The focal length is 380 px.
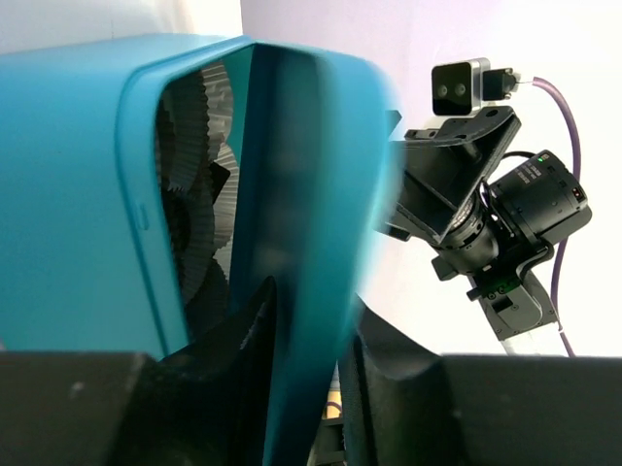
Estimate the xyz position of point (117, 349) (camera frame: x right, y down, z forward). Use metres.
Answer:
(-0.061, 0.036, 0.118)

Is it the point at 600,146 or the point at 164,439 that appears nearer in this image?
the point at 164,439

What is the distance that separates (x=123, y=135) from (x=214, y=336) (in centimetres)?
5.0

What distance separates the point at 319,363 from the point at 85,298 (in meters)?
0.07

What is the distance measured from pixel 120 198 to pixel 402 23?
52.0cm

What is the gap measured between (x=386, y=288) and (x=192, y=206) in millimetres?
603

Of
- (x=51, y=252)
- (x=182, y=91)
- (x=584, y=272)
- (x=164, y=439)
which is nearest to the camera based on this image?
(x=164, y=439)

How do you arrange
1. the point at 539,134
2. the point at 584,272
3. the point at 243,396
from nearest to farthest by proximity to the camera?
the point at 243,396 → the point at 539,134 → the point at 584,272

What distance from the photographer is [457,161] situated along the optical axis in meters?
0.24

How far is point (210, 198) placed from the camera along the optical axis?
0.740 ft

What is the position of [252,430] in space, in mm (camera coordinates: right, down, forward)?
(-13, 43, 83)

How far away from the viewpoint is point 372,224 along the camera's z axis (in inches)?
3.22

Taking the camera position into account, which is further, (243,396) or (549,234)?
(549,234)

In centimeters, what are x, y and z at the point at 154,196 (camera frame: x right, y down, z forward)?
(-3.8, -0.9, 9.2)

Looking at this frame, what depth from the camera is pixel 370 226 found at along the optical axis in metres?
0.08

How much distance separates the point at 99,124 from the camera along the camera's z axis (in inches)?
3.33

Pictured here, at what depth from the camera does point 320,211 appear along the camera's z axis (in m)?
0.08

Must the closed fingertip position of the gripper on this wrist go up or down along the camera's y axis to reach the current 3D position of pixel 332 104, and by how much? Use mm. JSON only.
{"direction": "up", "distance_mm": 46}

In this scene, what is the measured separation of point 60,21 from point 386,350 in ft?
0.53

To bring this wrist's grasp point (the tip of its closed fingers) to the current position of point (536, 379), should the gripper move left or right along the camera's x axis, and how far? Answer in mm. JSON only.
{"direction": "right", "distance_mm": 23}

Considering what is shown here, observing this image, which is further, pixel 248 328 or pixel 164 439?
pixel 248 328

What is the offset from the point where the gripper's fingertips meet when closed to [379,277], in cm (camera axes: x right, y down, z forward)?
(13.6, 6.4, 59.8)

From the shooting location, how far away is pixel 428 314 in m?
0.79

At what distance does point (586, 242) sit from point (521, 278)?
17.89 inches

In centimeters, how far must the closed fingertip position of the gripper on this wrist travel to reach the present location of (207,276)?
9.9

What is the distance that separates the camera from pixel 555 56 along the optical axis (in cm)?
51.6

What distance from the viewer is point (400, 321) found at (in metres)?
0.81
